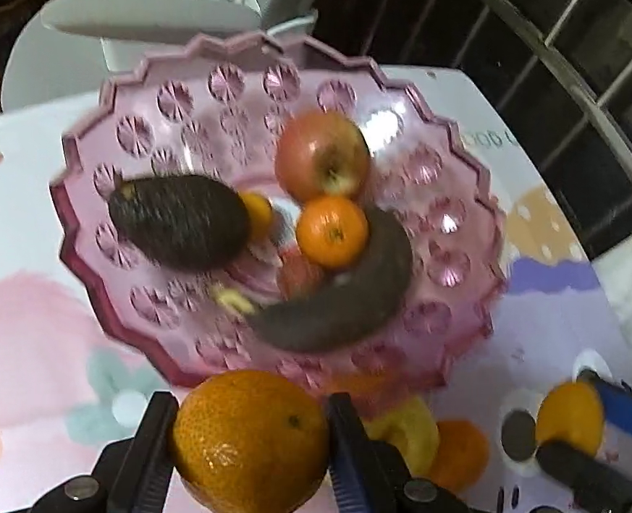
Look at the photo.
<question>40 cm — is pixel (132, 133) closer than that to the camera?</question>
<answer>Yes</answer>
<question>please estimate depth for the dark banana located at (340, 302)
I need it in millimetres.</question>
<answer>The dark banana located at (340, 302) sits 239 mm from the camera.</answer>
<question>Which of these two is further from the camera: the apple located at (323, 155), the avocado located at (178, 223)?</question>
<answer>Comparing how far the apple located at (323, 155) and the avocado located at (178, 223) are from the camera, the farther is the apple.</answer>
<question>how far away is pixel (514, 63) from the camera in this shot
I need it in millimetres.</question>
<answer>Looking through the camera, pixel (514, 63) is about 572 mm away.</answer>
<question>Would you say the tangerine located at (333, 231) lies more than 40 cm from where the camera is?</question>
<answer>No</answer>
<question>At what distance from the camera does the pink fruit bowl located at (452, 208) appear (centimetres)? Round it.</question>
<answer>Looking through the camera, the pink fruit bowl located at (452, 208) is about 30 cm away.</answer>
